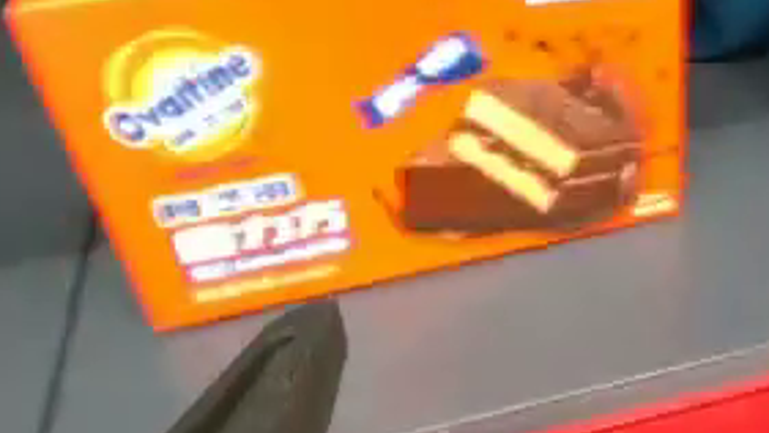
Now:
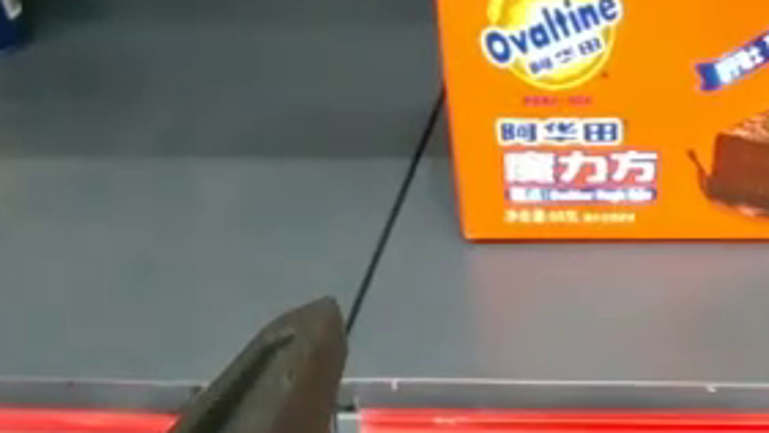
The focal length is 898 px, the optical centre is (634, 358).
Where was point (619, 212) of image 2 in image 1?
[317, 267]
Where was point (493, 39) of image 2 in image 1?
[120, 120]
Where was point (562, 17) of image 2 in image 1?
[191, 84]
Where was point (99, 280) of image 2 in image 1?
out of view
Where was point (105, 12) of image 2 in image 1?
out of view
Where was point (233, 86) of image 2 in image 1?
out of view
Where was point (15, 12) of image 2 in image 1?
out of view
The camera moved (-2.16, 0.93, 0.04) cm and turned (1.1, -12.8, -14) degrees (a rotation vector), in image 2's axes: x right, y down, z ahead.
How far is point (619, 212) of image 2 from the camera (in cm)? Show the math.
Same point in image 1: (317, 267)
Lens distortion: small
With the camera's turn undone = (317, 267) rotated by (-1.1, 12.8, 14) degrees = (555, 242)
Parallax in x = 555 - 619 = -64 px
Pixels from centre = 555 - 634 = -79 px
Depth = (focal length · move right - pixels from centre · move ahead) / parallax = (898 · (-2.16) - (-79) · 0.04) / (-64) = (-1939.68 - (-3.16)) / (-64) = -1936.52 / (-64) = 30.3 cm
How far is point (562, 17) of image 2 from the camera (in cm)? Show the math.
Same point in image 1: (191, 84)
Lens distortion: small
With the camera's turn undone = (191, 84) rotated by (-1.1, 12.8, 14) degrees = (488, 53)
Parallax in x = 488 - 562 = -74 px
Pixels from centre = 488 - 634 = -146 px
Depth = (focal length · move right - pixels from centre · move ahead) / parallax = (898 · (-2.16) - (-146) · 0.04) / (-74) = (-1939.68 - (-5.84)) / (-74) = -1933.84 / (-74) = 26.1 cm
